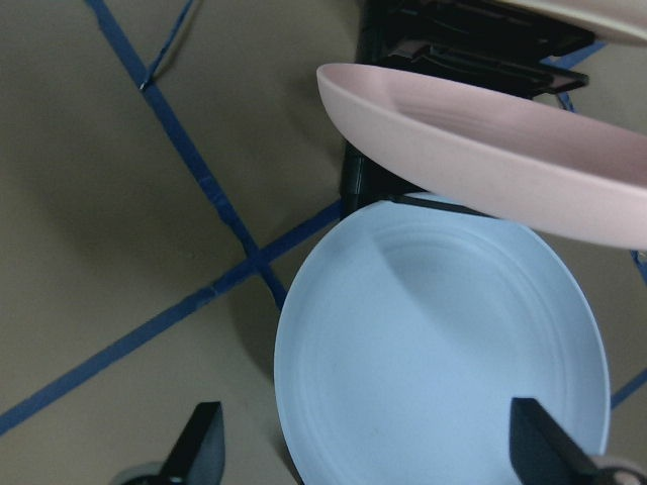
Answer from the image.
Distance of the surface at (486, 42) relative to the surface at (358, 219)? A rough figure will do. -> 13 cm
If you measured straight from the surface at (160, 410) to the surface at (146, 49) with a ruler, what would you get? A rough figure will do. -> 20 cm
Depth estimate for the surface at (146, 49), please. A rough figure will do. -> 26 cm
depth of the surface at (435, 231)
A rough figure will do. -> 28 cm
